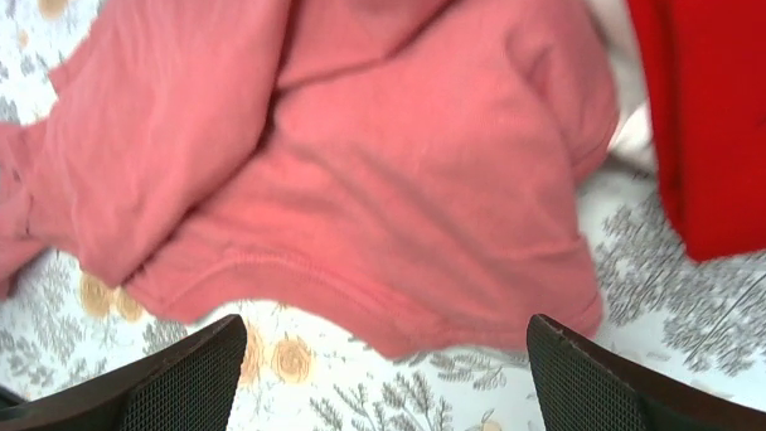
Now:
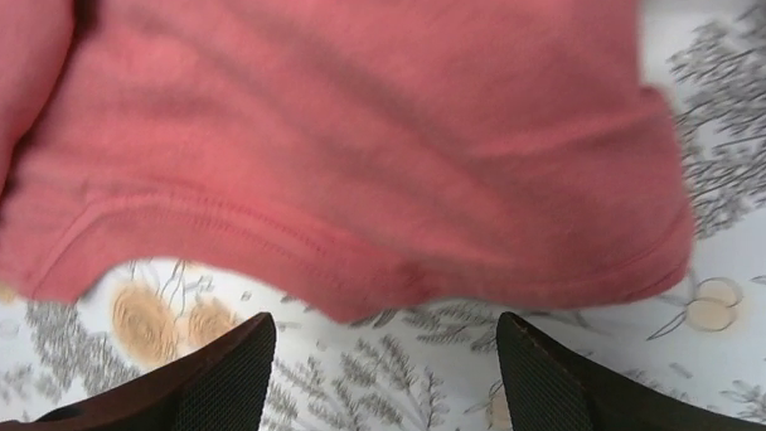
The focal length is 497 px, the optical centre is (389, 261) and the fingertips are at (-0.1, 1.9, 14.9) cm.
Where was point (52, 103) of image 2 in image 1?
[220, 189]
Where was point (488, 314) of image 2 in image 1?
[487, 362]
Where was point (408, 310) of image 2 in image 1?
[435, 355]
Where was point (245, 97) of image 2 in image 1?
[356, 206]
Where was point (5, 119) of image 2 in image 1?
[192, 194]
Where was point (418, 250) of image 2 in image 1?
[449, 309]
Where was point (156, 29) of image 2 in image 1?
[310, 160]
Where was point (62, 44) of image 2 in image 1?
[243, 156]
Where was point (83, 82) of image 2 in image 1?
[247, 179]
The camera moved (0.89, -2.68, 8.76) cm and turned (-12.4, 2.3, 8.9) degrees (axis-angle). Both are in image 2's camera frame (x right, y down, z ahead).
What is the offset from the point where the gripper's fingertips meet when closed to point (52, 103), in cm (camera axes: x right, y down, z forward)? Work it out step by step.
Same point in image 1: (220, 189)
Lens distortion: small
With the camera's turn undone = (220, 189) rotated by (12.4, -2.3, -8.9) degrees = (170, 104)
Shift in x = 170 - 52 = 118 px
Pixels from centre = 170 - 389 = -219 px
Depth = (focal length * move right - pixels from centre * move ahead) / shift = (497 * 0.89 - (-219) * 8.76) / 118 = (442.33 - (-1918.44)) / 118 = 2360.77 / 118 = 20.0 cm
Right of the camera ~ -13.8 cm
Down from the camera ~ -6.4 cm
Offset = (right, down, depth) - fingertips = (-13.8, -6.4, 20.0) - (-0.1, 1.9, 14.9) = (-13.7, -8.3, 5.1) cm
Between the fingers? no
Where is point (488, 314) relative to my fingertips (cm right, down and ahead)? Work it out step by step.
Same point in image 1: (487, 362)
Lens distortion: small
With the camera's turn undone = (487, 362) rotated by (12.4, -2.3, -8.9) degrees = (471, 239)
Shift in y = 239 - 314 = -75 px
Pixels from centre = 239 - 261 = -22 px
Depth = (focal length * move down - pixels from centre * move ahead) / shift = (497 * (-2.68) - (-22) * 8.76) / (-75) = (-1331.96 - (-192.72)) / (-75) = -1139.24 / (-75) = 15.2 cm
Right of the camera = (x - centre x) * depth / focal length = (488 - 389) * 15.2 / 497 = 3.0 cm
Down from the camera = (y - centre y) * depth / focal length = (314 - 261) * 15.2 / 497 = 1.6 cm
Offset = (right, down, depth) - fingertips = (3.0, 1.6, 15.2) - (-0.1, 1.9, 14.9) = (3.1, -0.3, 0.3) cm
Between the fingers? maybe
